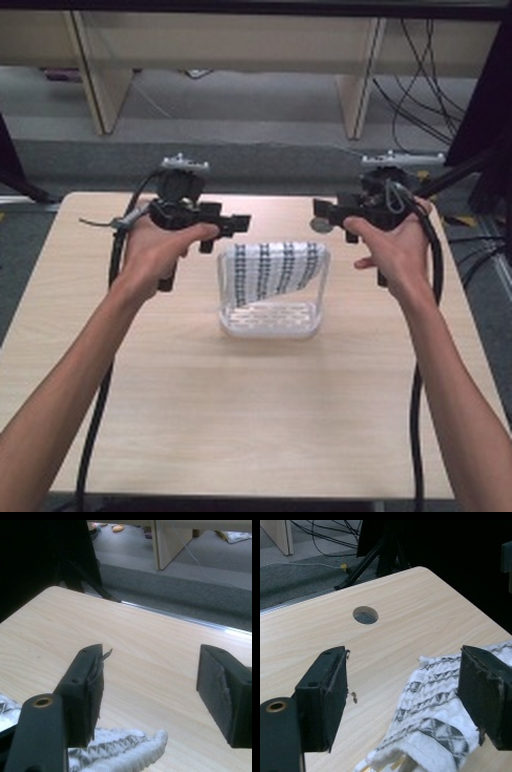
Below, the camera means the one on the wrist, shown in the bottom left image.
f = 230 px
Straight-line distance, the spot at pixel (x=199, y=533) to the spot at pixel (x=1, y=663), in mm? About 2017 millimetres, straight-line.
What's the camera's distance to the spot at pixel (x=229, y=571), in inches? The depth is 60.7 inches.
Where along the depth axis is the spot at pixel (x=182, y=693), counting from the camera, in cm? About 34.1 centimetres.
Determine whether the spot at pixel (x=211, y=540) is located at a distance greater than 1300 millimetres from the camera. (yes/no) yes
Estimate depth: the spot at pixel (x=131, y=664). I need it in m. 0.398 metres.
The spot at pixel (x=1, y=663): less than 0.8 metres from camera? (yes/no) yes
